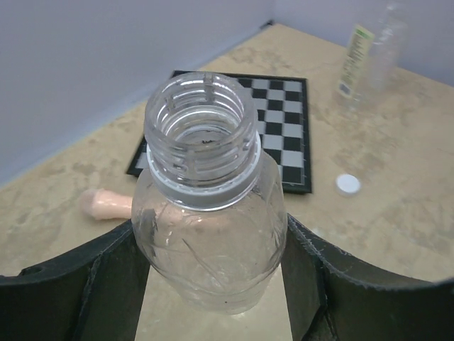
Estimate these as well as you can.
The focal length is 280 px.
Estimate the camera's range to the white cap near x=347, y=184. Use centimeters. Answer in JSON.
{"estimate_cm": 46.3}
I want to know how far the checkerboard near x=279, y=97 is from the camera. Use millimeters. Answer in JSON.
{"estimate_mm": 589}
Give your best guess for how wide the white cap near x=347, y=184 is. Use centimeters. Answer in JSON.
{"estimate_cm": 4.0}
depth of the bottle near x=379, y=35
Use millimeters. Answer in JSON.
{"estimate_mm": 466}
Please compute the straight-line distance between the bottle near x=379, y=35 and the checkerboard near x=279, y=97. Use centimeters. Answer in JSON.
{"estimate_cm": 20.6}
